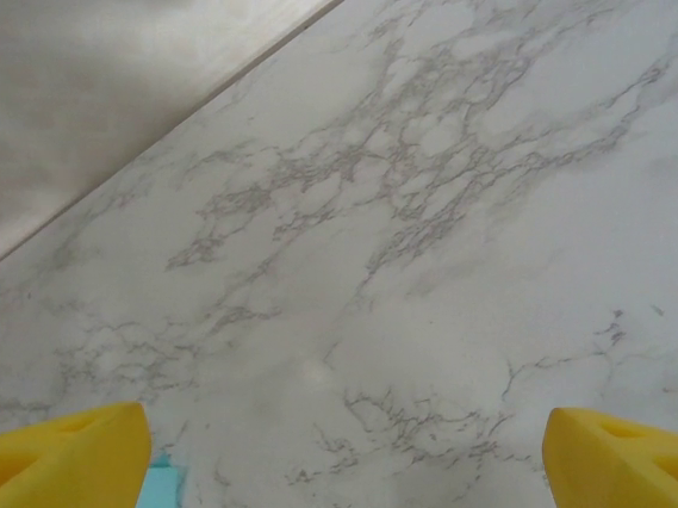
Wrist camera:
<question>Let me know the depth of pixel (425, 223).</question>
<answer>Pixel (425, 223) sits about 28.2 centimetres away.</answer>
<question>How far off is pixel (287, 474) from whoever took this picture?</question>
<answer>Roughly 26.8 centimetres.</answer>
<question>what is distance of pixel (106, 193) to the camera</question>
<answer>I'd say 51.2 centimetres.</answer>
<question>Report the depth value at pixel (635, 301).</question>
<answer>It's roughly 20.8 centimetres from the lens.</answer>
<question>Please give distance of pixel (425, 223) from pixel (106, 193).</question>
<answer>That's roughly 38.6 centimetres.</answer>
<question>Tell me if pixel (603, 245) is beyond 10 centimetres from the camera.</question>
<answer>Yes</answer>
